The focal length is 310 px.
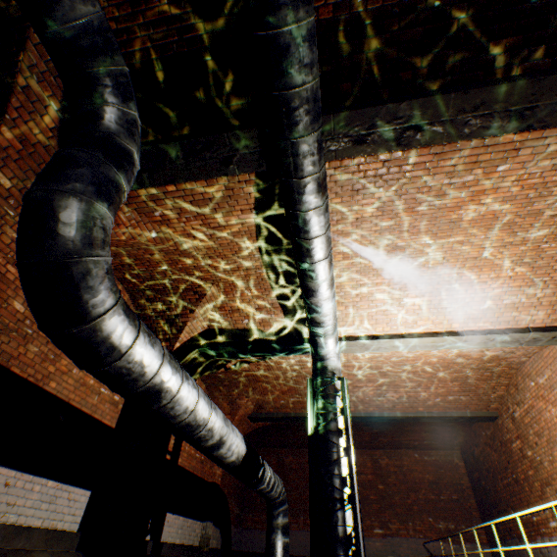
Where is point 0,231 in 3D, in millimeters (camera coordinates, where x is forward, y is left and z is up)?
(3871, 3523, 588)

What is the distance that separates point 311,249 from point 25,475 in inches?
204

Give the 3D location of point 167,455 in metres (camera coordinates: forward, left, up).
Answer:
(8.00, 2.84, -4.51)

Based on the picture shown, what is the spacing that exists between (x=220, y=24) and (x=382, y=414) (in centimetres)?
1119

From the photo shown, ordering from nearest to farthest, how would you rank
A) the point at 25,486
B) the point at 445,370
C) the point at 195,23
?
the point at 195,23
the point at 25,486
the point at 445,370

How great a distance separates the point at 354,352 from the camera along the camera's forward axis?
297 inches

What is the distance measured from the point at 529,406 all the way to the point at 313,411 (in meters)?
6.44

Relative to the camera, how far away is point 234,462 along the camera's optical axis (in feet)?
17.7

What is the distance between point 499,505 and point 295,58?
14.2 m

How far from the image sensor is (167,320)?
713cm

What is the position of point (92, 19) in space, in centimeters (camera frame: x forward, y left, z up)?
(258, 158, 220)

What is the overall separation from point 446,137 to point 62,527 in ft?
25.5

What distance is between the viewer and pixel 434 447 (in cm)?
1390

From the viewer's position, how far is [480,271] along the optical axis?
5935 millimetres

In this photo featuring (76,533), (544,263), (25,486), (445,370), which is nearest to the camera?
(25,486)

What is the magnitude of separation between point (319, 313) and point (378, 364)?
157 inches

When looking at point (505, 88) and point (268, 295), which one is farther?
point (268, 295)

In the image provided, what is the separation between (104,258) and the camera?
2.43 metres

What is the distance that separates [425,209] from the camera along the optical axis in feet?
16.1

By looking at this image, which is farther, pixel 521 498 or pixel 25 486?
pixel 521 498

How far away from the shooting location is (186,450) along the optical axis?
903 cm

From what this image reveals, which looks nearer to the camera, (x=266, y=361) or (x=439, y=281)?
(x=439, y=281)

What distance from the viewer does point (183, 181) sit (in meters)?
4.22
